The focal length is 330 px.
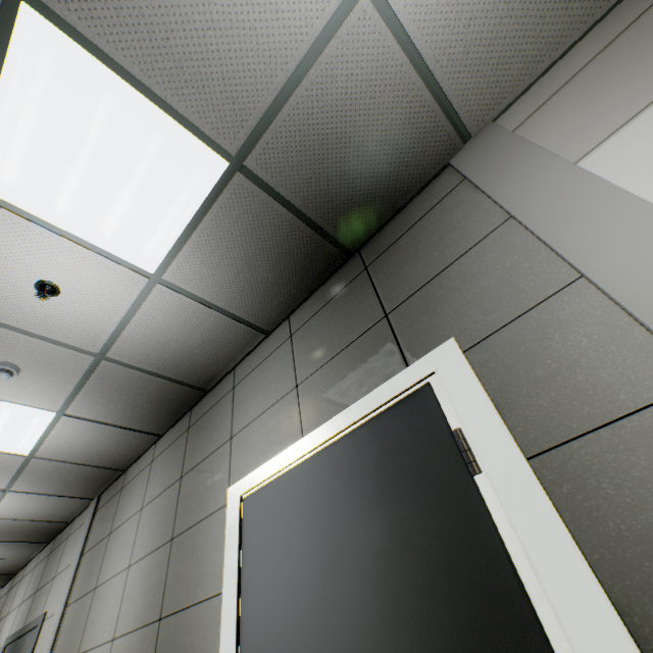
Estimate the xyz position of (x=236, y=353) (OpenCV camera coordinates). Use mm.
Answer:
(-817, 245, 2955)

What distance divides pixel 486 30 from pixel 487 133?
1.53 ft

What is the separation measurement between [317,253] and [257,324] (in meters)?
0.83

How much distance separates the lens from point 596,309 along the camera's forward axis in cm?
116

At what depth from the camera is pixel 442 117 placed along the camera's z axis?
1.86m

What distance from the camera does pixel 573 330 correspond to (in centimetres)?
118

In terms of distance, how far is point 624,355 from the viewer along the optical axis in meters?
1.05

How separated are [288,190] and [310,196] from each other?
0.15 m

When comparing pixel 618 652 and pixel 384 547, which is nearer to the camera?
pixel 618 652

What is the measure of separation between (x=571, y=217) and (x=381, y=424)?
47.6 inches

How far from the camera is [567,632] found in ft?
2.86

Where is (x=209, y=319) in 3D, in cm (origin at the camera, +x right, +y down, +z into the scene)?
(-94, -5, 263)

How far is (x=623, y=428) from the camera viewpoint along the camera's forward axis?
0.98m

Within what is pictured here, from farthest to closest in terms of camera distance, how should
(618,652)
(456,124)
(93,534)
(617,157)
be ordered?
(93,534)
(456,124)
(617,157)
(618,652)

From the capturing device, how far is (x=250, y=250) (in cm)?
225

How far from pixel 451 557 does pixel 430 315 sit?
1024 millimetres

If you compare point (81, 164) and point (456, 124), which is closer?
point (81, 164)

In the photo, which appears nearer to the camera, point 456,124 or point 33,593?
point 456,124

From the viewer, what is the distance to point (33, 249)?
201 cm

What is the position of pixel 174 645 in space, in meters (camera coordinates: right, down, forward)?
(-0.96, 2.01, 2.06)

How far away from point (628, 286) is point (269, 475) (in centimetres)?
197

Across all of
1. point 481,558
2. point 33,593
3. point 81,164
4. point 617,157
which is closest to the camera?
point 481,558

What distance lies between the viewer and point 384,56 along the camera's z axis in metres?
1.62
